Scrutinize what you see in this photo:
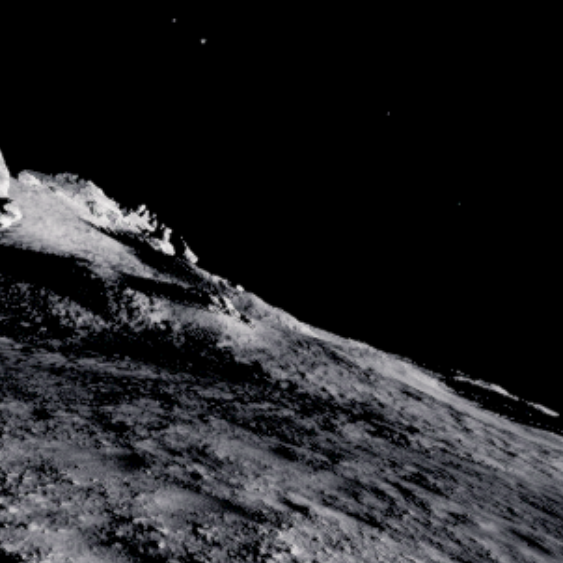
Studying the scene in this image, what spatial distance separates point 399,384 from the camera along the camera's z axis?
4500 cm

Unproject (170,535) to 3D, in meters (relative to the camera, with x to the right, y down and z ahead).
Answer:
(-0.81, 1.88, 4.42)

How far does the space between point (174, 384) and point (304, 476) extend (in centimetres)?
1000

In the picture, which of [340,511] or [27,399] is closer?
[340,511]

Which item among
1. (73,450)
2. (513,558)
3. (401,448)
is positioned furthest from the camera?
(401,448)

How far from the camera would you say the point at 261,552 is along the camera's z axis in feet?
14.7

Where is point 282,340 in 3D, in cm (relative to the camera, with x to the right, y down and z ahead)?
(18, 477, 4731)

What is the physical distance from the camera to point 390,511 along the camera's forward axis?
26.5ft

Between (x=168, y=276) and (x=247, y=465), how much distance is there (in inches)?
2678

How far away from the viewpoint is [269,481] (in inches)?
315

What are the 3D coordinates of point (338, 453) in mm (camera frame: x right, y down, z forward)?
(1187, 3552, 12115)

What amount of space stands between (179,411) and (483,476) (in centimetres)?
779

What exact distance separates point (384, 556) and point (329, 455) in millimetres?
6081

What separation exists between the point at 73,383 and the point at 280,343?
32.0 metres

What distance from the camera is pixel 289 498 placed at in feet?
23.6

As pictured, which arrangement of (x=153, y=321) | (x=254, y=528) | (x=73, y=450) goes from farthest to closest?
(x=153, y=321), (x=73, y=450), (x=254, y=528)

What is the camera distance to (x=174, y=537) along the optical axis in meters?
4.39

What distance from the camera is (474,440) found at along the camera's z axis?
2421 centimetres

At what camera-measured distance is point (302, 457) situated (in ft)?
34.8

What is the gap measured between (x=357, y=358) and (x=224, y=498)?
161 ft

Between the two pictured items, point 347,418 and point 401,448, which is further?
point 347,418

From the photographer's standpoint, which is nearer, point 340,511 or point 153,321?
point 340,511

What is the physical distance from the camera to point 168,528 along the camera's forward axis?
181 inches
